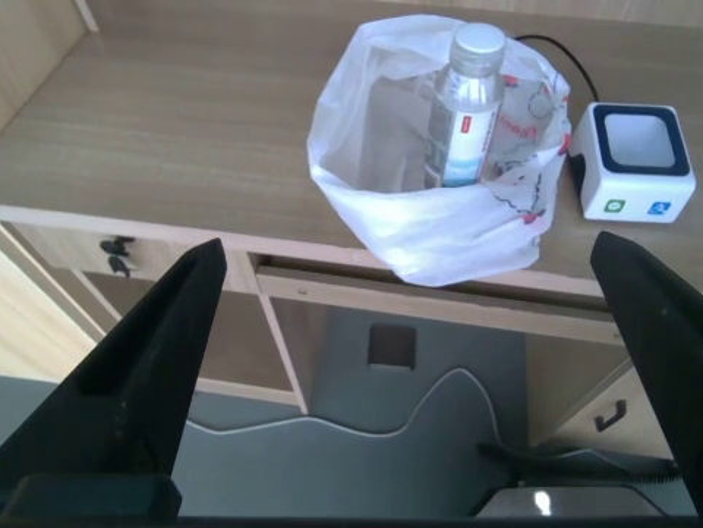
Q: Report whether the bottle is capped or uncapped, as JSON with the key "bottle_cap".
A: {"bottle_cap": "capped"}
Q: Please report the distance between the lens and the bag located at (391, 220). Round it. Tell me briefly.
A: Its depth is about 39 cm.
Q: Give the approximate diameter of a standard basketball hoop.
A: About 46 cm (18 inches)
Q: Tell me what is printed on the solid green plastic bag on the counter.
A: The plastic bag is white rather than green, and it has red and dark printed designs on it.
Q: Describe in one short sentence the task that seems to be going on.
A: The gripper seems to be putting a bottle into a plastic bag on the counter, or taking it out.
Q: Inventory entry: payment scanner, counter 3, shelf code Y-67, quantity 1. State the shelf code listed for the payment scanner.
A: The shelf code listed for the payment scanner is Y-67.
